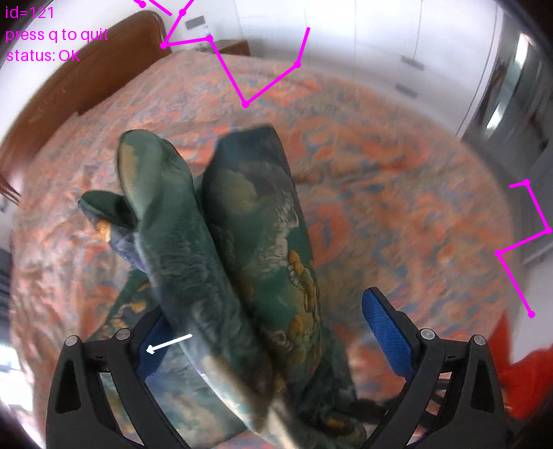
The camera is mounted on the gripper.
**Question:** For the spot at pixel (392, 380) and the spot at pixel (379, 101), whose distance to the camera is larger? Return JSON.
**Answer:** {"estimate": "spot at pixel (379, 101)"}

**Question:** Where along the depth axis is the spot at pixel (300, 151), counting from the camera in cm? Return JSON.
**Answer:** {"estimate_cm": 40.6}

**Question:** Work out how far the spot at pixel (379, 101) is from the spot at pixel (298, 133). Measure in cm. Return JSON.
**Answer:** {"estimate_cm": 27.7}

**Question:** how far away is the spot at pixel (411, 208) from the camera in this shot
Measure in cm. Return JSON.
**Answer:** {"estimate_cm": 32.2}

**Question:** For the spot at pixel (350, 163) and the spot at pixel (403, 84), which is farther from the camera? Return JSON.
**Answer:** {"estimate": "spot at pixel (403, 84)"}

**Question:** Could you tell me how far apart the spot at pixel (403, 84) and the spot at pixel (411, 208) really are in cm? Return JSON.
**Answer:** {"estimate_cm": 135.9}

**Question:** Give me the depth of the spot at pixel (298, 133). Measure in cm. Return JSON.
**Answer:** {"estimate_cm": 43.4}

